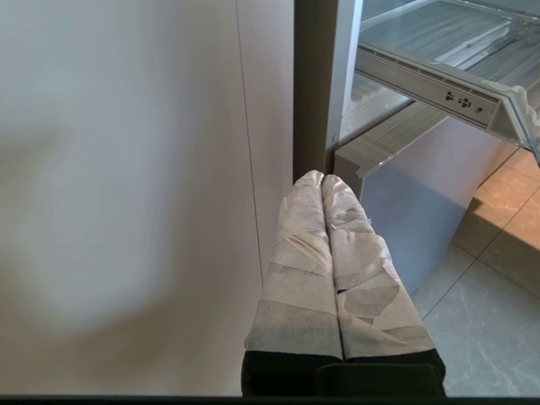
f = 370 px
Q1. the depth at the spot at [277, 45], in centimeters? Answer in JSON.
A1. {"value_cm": 33.6}

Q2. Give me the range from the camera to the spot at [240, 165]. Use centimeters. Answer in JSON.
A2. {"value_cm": 38.3}

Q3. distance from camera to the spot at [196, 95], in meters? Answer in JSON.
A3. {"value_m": 0.299}

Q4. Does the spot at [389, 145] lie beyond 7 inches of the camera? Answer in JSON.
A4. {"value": true}

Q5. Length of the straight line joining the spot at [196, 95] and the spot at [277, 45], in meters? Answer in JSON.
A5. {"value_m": 0.095}

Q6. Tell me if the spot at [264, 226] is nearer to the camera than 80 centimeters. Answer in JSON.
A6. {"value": true}

